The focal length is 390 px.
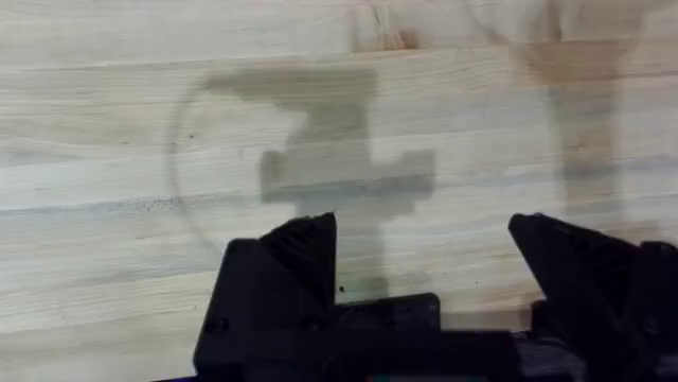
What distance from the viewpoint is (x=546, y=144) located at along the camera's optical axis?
0.458 meters

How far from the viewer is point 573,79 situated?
0.445 m

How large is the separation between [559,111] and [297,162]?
0.312m

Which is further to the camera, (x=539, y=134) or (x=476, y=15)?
(x=539, y=134)

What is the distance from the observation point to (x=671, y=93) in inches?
18.20

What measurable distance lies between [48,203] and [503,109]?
0.509 meters

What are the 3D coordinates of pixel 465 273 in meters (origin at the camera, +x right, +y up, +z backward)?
(0.161, -0.097, -0.480)

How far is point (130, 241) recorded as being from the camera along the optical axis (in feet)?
1.395

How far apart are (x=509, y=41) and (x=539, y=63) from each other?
45 millimetres

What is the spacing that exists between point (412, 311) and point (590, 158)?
284 millimetres

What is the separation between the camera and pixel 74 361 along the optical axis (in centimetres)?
44.6

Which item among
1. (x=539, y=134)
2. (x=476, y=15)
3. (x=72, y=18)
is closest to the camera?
(x=72, y=18)

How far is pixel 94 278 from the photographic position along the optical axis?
0.429 meters

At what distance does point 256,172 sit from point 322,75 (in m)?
0.126

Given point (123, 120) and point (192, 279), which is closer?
point (123, 120)

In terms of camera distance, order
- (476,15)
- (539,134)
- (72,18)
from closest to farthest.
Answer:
(72,18) < (476,15) < (539,134)

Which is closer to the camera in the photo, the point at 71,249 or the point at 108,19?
the point at 108,19

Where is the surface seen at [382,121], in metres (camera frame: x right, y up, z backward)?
(0.052, 0.082, -0.430)

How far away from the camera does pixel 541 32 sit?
0.430 m

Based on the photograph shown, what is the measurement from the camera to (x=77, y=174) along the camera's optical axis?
405 millimetres

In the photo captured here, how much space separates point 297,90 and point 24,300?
14.88 inches

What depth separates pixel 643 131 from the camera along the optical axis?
468 mm

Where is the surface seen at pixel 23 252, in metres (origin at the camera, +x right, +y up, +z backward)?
(-0.336, -0.061, -0.415)
